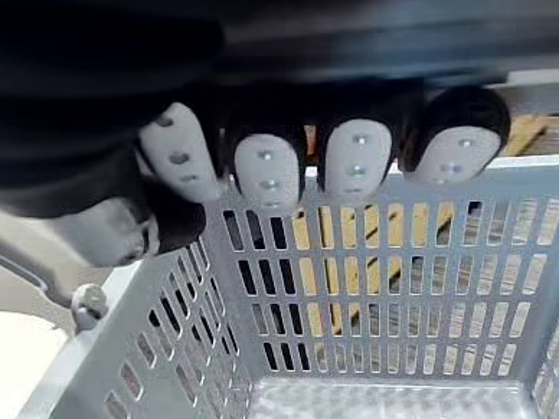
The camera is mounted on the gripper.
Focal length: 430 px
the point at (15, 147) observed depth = 2.5 inches.
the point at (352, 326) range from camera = 13.7 inches.
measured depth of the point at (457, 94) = 3.1 inches.
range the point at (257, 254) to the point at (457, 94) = 9.7 inches.
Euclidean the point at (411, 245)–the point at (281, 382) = 6.9 inches.
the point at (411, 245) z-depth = 11.6 inches.
